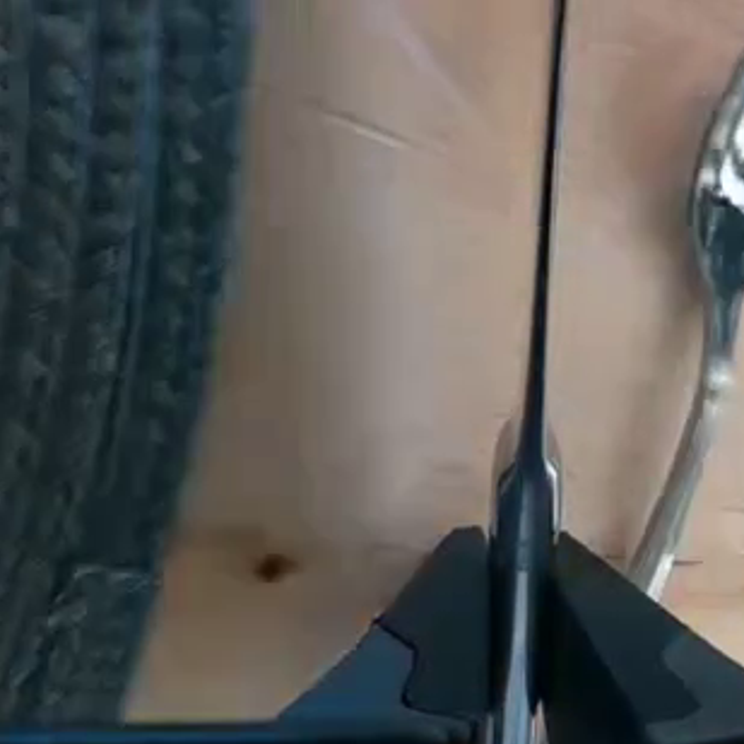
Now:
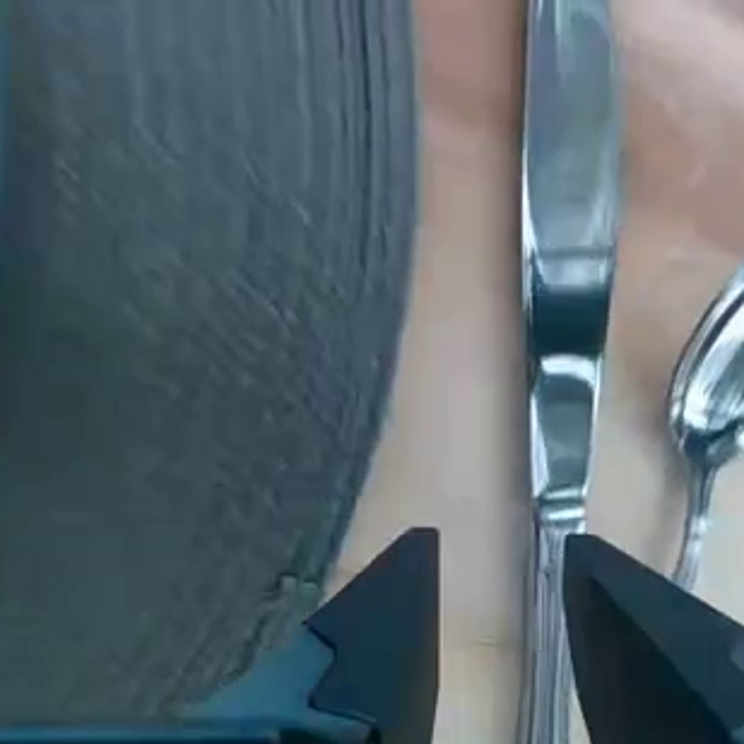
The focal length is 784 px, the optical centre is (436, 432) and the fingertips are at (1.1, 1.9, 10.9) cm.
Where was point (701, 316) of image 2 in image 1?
out of view
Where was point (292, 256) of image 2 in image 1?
out of view
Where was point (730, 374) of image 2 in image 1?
out of view
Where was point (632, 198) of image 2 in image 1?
out of view
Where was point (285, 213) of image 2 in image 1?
out of view
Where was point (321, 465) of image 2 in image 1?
[112, 360]
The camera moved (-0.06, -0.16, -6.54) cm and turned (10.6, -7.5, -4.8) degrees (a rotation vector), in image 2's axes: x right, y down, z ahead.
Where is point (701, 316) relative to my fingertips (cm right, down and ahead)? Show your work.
Match in image 1: out of view, so can't triangulate
Depth ≈ 16.9 cm
Right of the camera = (x - centre x) · depth / focal length = (701 - 436) · 16.9 / 784 = 5.7 cm
Down from the camera = (y - centre y) · depth / focal length = (316 - 432) · 16.9 / 784 = -2.5 cm
Offset = (right, down, depth) - fingertips = (5.7, -2.5, 16.9) - (1.1, 1.9, 10.9) = (4.6, -4.4, 6.0) cm
Between the fingers? no
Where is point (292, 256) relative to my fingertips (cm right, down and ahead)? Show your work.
Match in image 1: out of view, so can't triangulate
Depth ≈ 13.0 cm
Right of the camera = (x - centre x) · depth / focal length = (292 - 436) · 13.0 / 784 = -2.4 cm
Down from the camera = (y - centre y) · depth / focal length = (256 - 432) · 13.0 / 784 = -2.9 cm
Offset = (right, down, depth) - fingertips = (-2.4, -2.9, 13.0) - (1.1, 1.9, 10.9) = (-3.5, -4.8, 2.1) cm
Between the fingers? no
